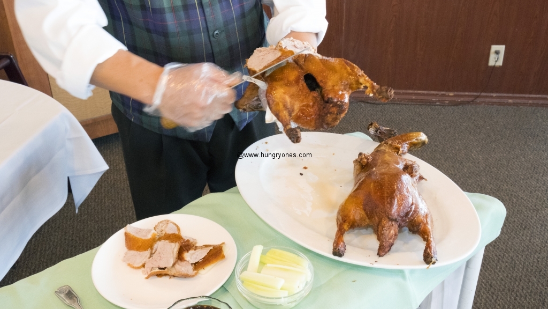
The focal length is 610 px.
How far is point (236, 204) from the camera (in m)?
1.282
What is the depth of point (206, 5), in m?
1.318
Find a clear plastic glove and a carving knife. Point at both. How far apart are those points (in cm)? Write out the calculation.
Clear plastic glove: pixel (194, 94), depth ≈ 113.6 cm
Carving knife: pixel (270, 67), depth ≈ 116.2 cm
Gap in the image plane ≈ 15.2 cm
Depth gap = 116.2 - 113.6 = 2.6 cm
Straight-line distance = sqrt(gap in the image plane^2 + depth gap^2) = sqrt(15.2^2 + 2.6^2) = 15.4 cm
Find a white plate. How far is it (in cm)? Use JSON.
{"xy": [333, 186], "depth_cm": 132.4}
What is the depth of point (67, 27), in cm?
110.5
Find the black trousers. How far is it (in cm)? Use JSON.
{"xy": [182, 162], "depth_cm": 155.0}
